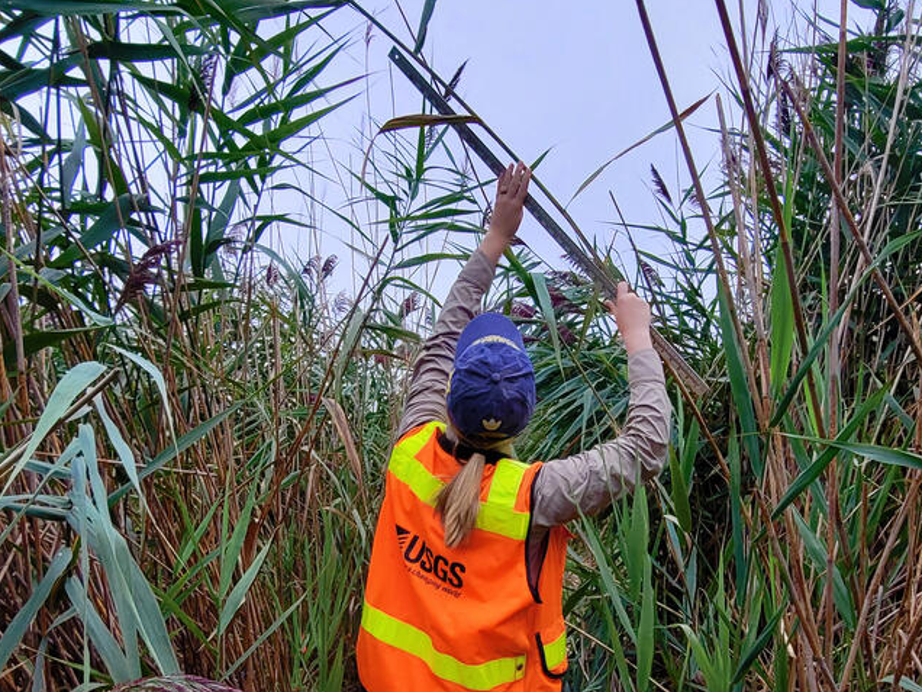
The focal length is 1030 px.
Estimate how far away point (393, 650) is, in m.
1.983
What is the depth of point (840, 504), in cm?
141.8
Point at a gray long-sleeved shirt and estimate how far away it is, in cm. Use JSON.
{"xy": [558, 473], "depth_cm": 193.4}
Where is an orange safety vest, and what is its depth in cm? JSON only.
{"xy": [460, 601], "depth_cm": 192.4}
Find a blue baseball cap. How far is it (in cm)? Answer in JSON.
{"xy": [490, 380], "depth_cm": 195.2}
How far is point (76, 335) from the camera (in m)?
1.827
